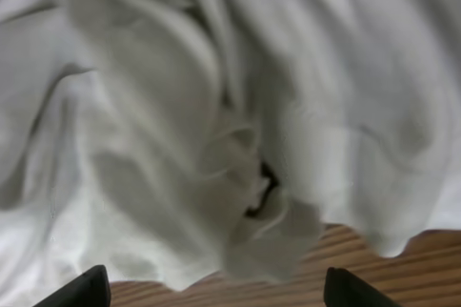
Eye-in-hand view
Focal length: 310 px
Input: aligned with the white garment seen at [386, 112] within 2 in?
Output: no
